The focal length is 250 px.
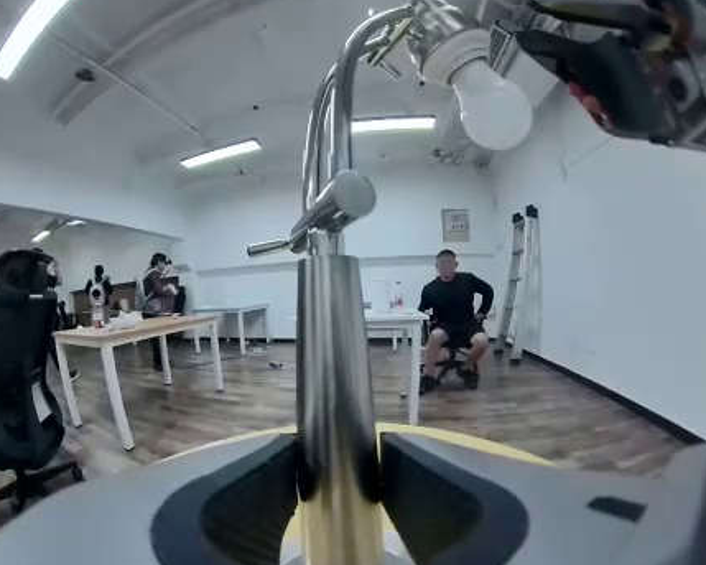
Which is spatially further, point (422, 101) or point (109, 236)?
point (109, 236)

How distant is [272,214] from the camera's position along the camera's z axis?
163.62 inches

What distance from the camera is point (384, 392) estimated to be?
2.07 meters

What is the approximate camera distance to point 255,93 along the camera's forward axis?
8.419 feet

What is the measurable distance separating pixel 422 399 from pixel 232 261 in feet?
12.65

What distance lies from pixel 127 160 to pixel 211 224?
1.83 meters

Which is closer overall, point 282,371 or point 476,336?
point 476,336

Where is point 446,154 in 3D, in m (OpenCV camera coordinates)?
(1.477, -2.037, 3.651)

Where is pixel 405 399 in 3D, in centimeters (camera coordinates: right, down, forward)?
(45.6, 97.9, 193.8)

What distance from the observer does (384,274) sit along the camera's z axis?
399.2 cm

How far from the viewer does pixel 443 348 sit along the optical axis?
2.33 meters

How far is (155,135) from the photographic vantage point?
280.8cm

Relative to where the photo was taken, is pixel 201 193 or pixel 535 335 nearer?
pixel 535 335

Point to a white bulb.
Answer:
[491, 109]

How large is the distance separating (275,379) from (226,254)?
2839mm

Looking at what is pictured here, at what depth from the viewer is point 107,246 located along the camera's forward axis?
442.2 centimetres

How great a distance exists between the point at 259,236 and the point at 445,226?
3124mm

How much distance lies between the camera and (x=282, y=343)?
410.2 cm
